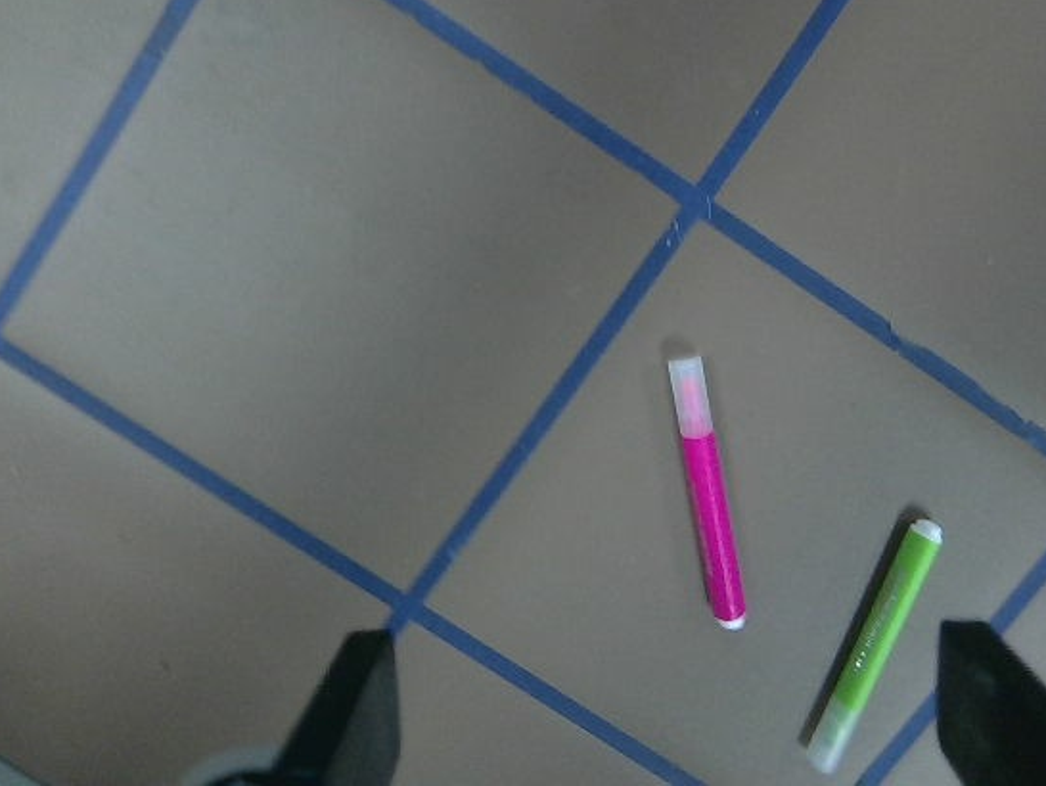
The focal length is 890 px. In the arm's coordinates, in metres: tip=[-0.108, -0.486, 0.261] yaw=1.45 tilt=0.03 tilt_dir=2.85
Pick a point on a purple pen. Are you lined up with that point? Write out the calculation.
Purple pen: pixel (717, 545)
Where the gripper would land: (620, 402)
Error right in the image ≈ 0.044 m
Error up in the image ≈ -0.067 m
Image right, in the arm's axes = (cos(yaw), sin(yaw)) = (cos(1.45), sin(1.45)) = (0.121, 0.993)
Image up, in the arm's axes = (-sin(yaw), cos(yaw)) = (-0.993, 0.121)
Move = error right * image right + error up * image up = 0.044 * (0.121, 0.993) + (-0.067) * (-0.993, 0.121) = (0.072, 0.036) m
Target = tip + move = (-0.108, -0.486) + (0.072, 0.036) = (-0.036, -0.450) m
Length of the move = sqrt(0.072^2 + 0.036^2) = 0.080 m
Lined up (within 0.02 m)? 0.080 >= 0.02, so no
